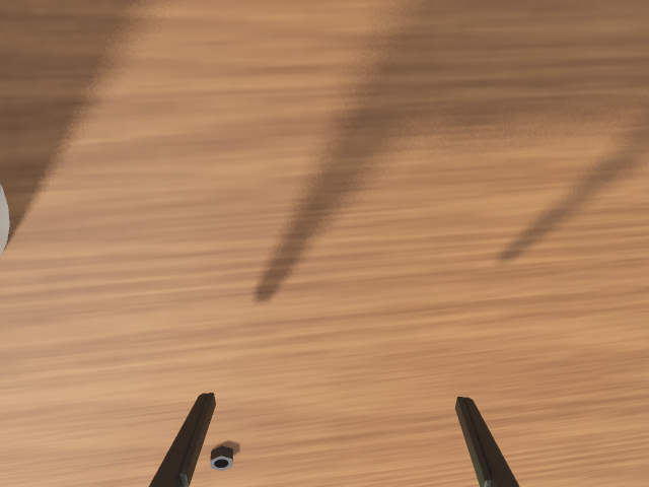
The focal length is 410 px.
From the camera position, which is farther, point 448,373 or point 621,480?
point 621,480

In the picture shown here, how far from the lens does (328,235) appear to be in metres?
0.139

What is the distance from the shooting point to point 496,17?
0.112 meters

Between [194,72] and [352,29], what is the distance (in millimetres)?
44

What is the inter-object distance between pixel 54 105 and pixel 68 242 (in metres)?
0.042

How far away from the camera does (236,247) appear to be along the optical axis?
0.136 metres

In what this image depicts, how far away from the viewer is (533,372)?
188mm

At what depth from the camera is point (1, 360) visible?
0.146m

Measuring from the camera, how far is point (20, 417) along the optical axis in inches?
6.32

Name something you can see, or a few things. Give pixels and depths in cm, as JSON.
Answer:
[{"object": "nut", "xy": [221, 458], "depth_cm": 18.0}]

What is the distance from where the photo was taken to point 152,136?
0.379 ft

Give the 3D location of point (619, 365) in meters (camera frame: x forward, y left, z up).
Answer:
(0.194, -0.140, -0.058)

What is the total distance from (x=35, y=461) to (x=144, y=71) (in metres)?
0.171

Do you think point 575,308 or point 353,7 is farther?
point 575,308

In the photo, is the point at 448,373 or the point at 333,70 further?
the point at 448,373

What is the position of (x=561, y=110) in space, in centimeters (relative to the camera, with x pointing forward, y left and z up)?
(12.8, -7.4, 4.2)

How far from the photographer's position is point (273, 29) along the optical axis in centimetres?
10.7

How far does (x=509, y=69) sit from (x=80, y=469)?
229 millimetres
